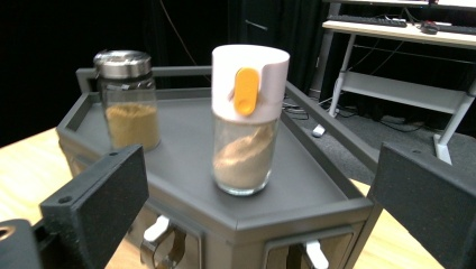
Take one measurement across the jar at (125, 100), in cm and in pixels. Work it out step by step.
True size ≈ 5.3 cm
Endpoints: (103, 104), (155, 96)
Size in the image = √((155 - 103)² + (104 - 96)²) = 53 px
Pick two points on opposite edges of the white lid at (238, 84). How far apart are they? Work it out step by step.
True size ≈ 5.4 cm
Endpoints: (212, 84), (284, 84)
Size in the image = 284 - 212 = 72 px
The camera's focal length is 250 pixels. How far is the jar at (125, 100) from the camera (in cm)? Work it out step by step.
Distance = focal length · true size / size in the image = 250 · 5.3 / 53 = 25.0 cm
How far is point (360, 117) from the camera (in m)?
2.447
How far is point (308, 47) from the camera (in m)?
2.146
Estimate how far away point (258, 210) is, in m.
0.218
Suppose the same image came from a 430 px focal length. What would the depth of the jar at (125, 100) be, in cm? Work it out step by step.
Distance = focal length · true size / size in the image = 430 · 5.3 / 53 = 43.0 cm
